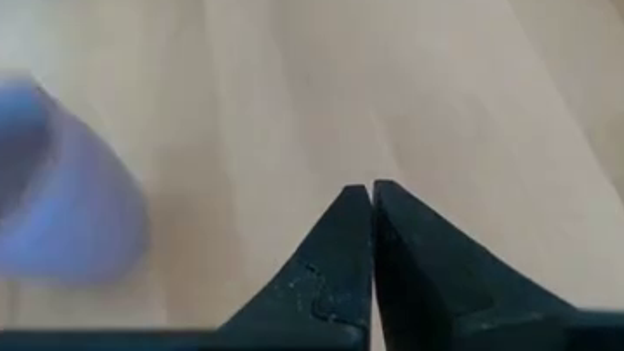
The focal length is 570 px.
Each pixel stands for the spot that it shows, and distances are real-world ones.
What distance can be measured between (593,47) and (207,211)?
23.2 centimetres

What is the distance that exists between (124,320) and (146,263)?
0.105 ft

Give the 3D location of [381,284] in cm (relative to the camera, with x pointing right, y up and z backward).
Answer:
(1.1, -1.7, -9.3)

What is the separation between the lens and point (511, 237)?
0.900ft

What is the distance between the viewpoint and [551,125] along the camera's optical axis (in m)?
0.290

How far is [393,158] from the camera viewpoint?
308 mm

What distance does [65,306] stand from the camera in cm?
32.9

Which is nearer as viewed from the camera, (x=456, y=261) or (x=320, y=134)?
(x=456, y=261)

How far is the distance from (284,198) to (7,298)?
178 mm

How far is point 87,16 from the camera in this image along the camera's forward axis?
0.430m

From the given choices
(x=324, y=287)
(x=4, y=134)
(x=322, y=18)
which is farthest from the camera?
(x=322, y=18)

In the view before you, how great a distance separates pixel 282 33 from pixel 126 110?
11.7 centimetres

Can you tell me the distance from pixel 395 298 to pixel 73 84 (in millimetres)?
376

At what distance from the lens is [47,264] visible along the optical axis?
0.879 feet

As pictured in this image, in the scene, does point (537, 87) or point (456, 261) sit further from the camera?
point (537, 87)

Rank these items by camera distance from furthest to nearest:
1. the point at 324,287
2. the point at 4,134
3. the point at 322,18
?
the point at 322,18, the point at 4,134, the point at 324,287

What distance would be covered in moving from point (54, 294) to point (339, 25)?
23.5 cm

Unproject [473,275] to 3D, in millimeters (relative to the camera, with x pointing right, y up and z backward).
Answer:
(20, -12, -72)

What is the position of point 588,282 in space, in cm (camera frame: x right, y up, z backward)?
(12.3, -4.7, -25.7)

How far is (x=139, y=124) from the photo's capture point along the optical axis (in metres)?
0.369

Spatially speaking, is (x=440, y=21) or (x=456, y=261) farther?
(x=440, y=21)

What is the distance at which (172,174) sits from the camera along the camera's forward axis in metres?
0.345

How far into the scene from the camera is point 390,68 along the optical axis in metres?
0.332
